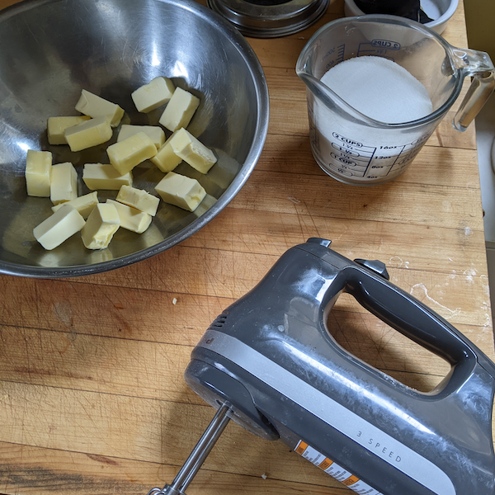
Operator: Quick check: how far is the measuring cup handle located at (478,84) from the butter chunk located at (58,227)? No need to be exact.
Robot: I get 35 cm.
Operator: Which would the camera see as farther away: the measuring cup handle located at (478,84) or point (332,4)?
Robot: Point (332,4) is deeper.
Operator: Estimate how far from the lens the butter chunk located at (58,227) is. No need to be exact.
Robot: 55 cm.
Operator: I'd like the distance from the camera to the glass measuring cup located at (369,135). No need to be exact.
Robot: About 50 cm.
